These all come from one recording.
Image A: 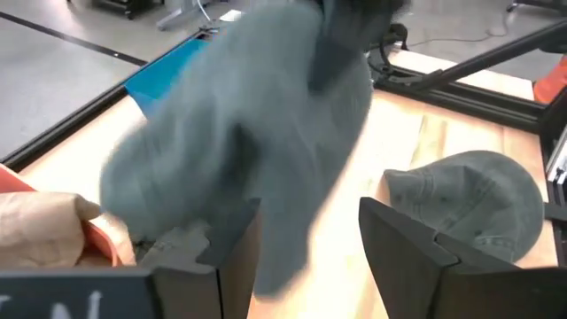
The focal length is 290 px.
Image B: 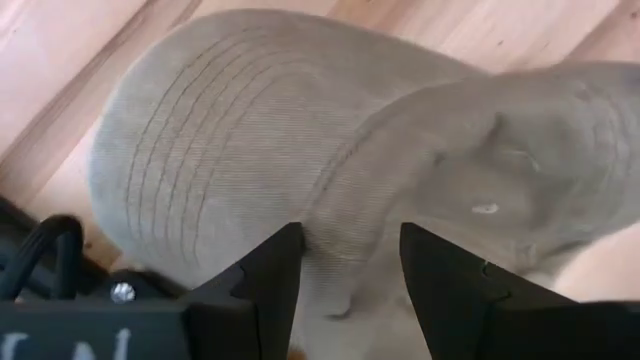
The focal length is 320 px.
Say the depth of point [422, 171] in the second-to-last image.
Maybe 401 millimeters.
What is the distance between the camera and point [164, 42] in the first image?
Roughly 2530 millimeters.
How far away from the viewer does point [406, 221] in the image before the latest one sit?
It's 82 millimeters away.
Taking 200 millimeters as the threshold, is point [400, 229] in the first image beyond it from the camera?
No.
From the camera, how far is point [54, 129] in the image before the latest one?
About 462 millimeters from the camera.
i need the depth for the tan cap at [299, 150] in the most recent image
Roughly 115 millimeters.
